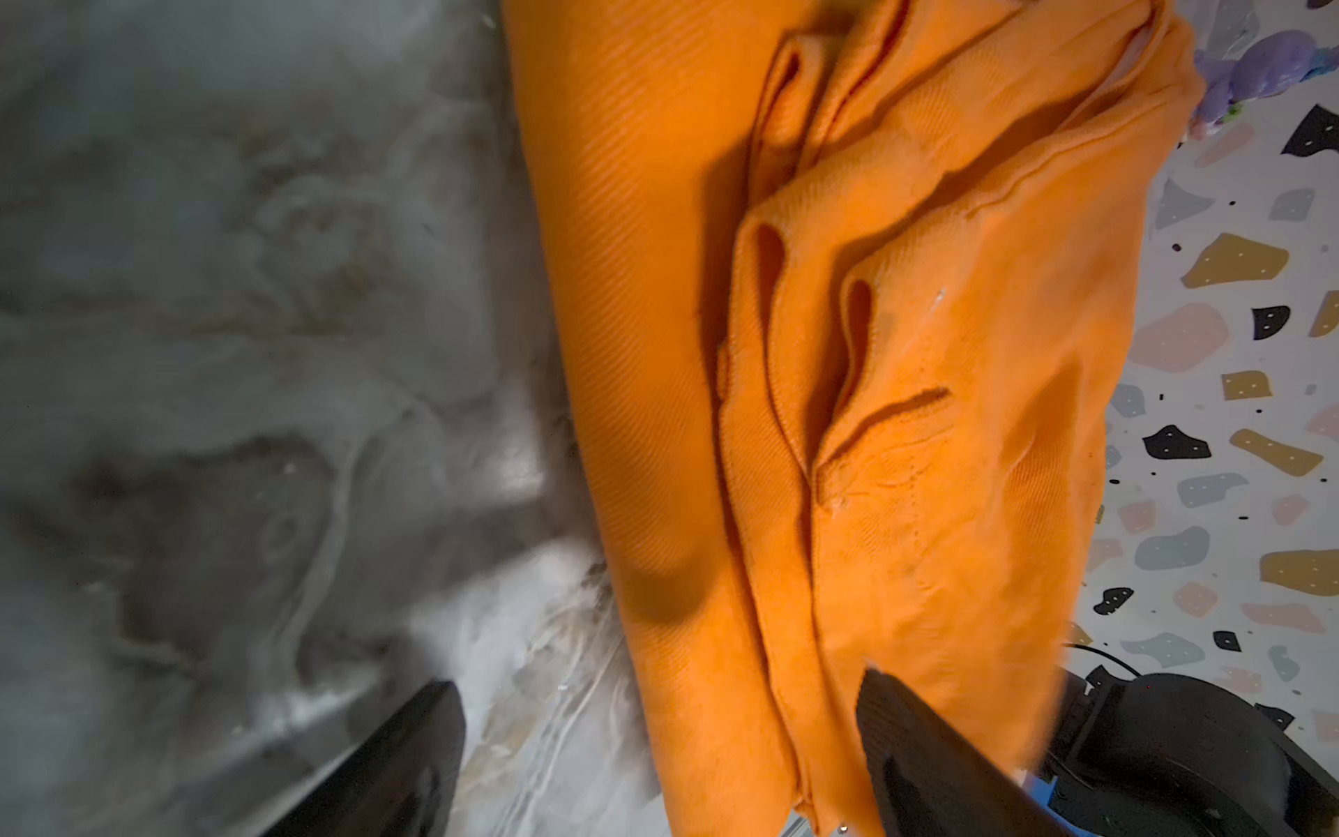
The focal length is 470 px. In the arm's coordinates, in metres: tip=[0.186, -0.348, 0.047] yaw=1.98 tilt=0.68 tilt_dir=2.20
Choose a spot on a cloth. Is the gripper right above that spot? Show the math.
Cloth: pixel (839, 193)
Spot straight below the gripper: (623, 646)
Gap right in the image ≈ 0.043 m
Gap up in the image ≈ 0.090 m
Image right, in the arm's axes = (cos(yaw), sin(yaw)) = (cos(1.98), sin(1.98)) = (-0.398, 0.917)
Image up, in the arm's axes = (-sin(yaw), cos(yaw)) = (-0.917, -0.398)
Move = gap right × image right + gap up × image up = 0.043 × (-0.398, 0.917) + 0.090 × (-0.917, -0.398) = (-0.100, 0.004) m
Goal = tip + move = (0.186, -0.348) + (-0.100, 0.004) = (0.086, -0.344) m
Length of the move = √((-0.100)² + 0.004²) = 0.100 m
Lined up (within 0.02 m)? 0.100 ≥ 0.02, so no
